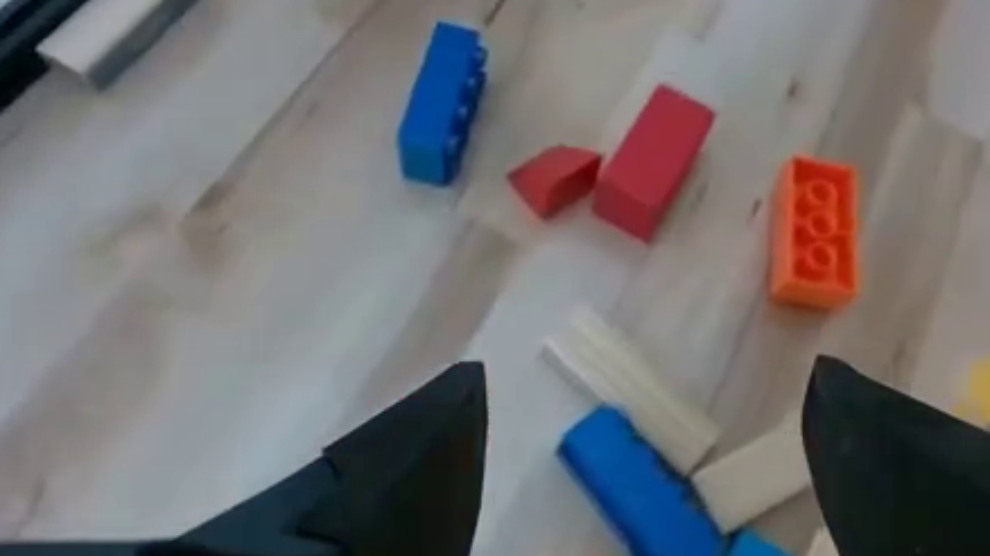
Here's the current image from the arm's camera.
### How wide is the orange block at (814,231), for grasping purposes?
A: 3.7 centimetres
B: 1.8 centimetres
A

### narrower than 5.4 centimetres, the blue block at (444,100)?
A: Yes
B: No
A

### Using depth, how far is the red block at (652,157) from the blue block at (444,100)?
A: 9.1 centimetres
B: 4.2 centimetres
A

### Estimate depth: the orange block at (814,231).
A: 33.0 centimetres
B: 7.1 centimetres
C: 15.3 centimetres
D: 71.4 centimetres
A

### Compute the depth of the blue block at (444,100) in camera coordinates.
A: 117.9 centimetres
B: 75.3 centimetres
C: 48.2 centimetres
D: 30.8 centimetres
D

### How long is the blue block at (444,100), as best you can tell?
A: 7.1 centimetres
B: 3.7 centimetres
A

